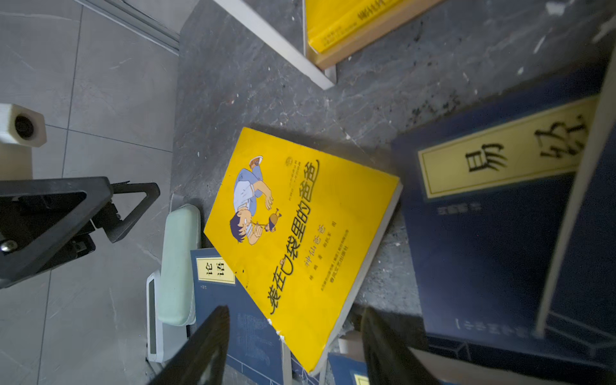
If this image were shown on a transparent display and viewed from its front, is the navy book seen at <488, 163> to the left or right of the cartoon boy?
right
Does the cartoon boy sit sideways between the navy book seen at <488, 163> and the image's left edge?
yes
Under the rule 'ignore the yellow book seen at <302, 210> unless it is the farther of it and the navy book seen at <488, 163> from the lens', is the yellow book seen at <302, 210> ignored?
no
